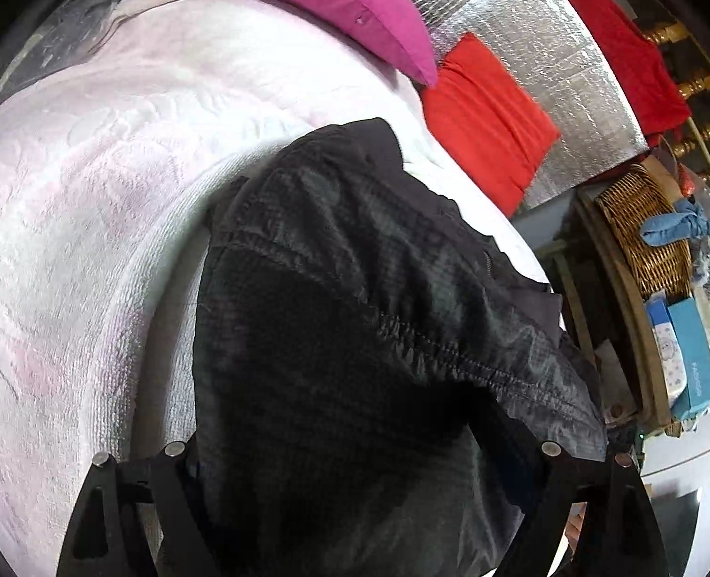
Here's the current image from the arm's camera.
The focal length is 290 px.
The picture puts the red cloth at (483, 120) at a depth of 0.54 meters.
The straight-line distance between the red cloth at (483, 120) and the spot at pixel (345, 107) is 0.44 meters.
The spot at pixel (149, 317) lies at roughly 0.10 meters from the camera.
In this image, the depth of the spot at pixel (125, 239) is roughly 0.10 meters.
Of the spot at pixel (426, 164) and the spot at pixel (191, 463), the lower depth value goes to the spot at pixel (191, 463).
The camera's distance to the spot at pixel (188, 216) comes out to 0.13 meters.
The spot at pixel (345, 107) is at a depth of 0.29 meters.
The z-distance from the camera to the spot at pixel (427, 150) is 0.39 meters.
